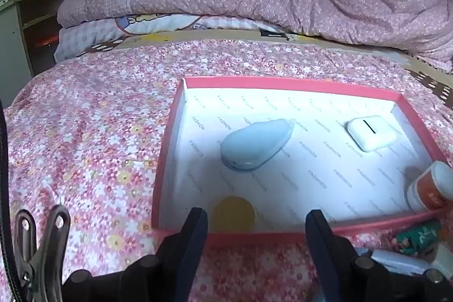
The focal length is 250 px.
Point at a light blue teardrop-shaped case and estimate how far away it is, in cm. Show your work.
Location: (254, 141)
Edge pixels: (221, 160), (293, 130)
Apparent size = sqrt((293 - 221)**2 + (160 - 130)**2) = 78 px
True size ~ 7.4 cm
Depth = focal length * true size / apparent size = 250 * 7.4 / 78 = 23.7 cm
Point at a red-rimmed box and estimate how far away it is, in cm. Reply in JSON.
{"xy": [293, 84], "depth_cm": 27.1}
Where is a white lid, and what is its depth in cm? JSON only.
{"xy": [445, 181], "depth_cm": 17.4}
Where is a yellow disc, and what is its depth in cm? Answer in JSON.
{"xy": [233, 214], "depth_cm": 17.3}
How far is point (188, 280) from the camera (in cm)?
8.0
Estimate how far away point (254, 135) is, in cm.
22.2
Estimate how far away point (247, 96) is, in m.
0.273
